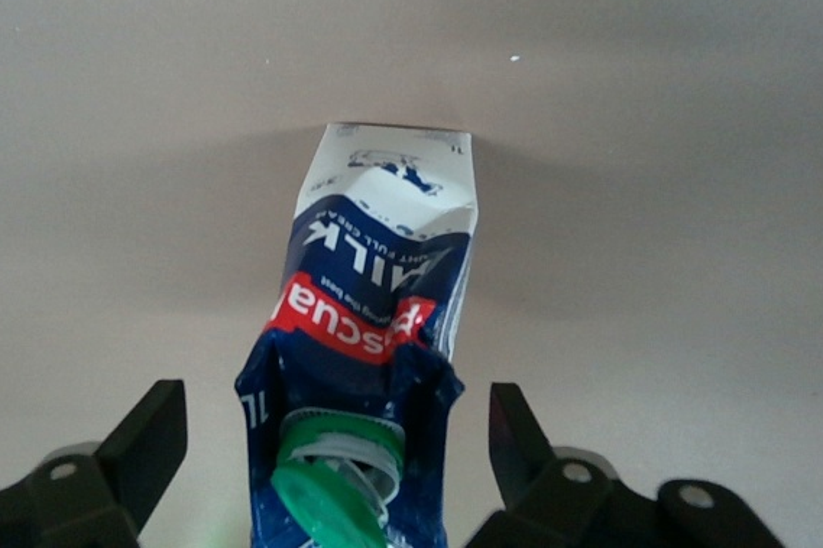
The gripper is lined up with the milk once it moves 1.1cm to the right and 3.5cm up.
